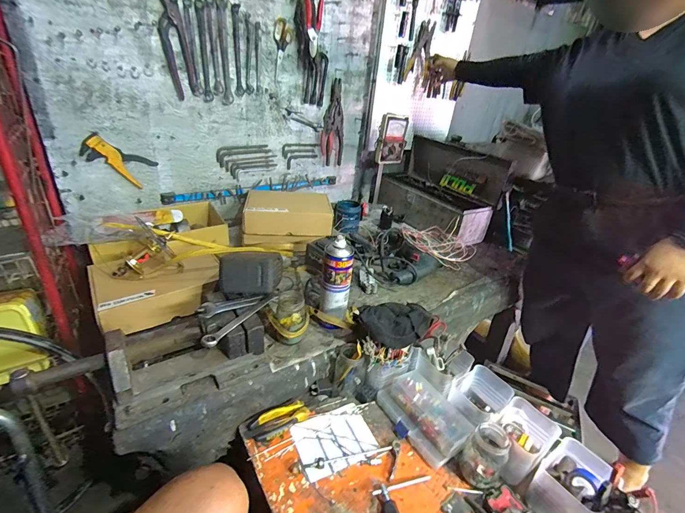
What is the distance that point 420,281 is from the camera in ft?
3.29

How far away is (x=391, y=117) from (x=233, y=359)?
1.00 metres

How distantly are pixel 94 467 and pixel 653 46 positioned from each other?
180.4 centimetres

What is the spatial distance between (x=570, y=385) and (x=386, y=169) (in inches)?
43.61

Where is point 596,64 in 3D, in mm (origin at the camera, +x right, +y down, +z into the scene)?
(601, -454, 781)

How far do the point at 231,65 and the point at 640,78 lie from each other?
0.99m

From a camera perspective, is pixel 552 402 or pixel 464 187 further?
pixel 464 187

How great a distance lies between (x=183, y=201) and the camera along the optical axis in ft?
3.41

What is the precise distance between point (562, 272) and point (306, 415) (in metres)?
0.75

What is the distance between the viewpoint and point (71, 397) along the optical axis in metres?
1.03

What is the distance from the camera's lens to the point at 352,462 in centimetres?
58.3

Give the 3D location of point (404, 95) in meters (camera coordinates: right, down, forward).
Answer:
(0.259, -0.674, 1.379)

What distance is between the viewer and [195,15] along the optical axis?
2.836ft

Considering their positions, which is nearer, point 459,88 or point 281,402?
point 281,402

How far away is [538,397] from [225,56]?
1514 mm

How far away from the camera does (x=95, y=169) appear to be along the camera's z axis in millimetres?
889

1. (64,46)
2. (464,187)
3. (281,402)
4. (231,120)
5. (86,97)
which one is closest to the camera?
(281,402)

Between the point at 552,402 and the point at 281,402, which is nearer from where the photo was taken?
the point at 281,402

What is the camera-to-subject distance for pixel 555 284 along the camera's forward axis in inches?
35.77

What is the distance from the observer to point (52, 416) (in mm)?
1018

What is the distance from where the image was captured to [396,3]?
1.16 m

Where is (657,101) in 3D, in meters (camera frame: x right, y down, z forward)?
(0.605, -0.298, 0.636)

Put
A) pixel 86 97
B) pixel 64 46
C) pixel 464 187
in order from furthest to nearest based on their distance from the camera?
pixel 464 187 > pixel 86 97 > pixel 64 46
